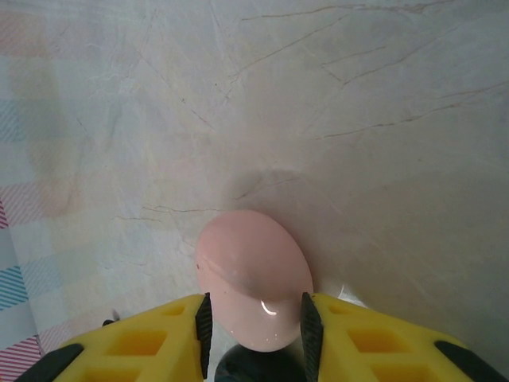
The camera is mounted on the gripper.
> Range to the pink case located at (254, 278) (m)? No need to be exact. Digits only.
0.09
